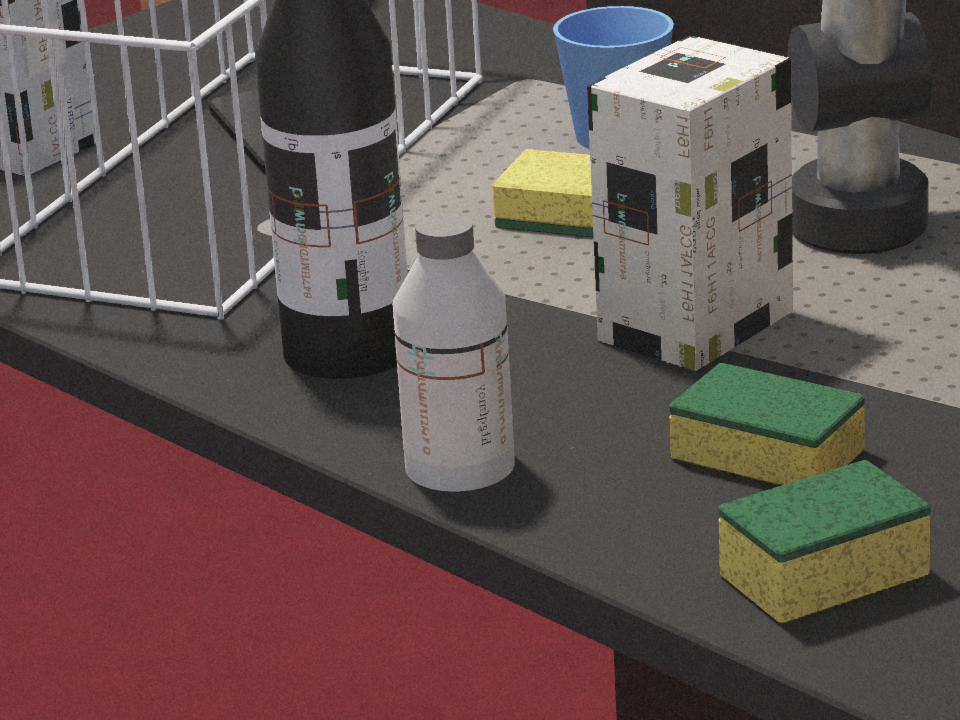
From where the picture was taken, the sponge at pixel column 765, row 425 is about 152 cm away.
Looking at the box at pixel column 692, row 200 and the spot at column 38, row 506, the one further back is the spot at column 38, row 506.
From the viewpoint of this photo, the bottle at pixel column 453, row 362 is 152 cm away.
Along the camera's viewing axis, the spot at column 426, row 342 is 151 cm out.
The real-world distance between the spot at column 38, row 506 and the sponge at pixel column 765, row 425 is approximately 211 cm.
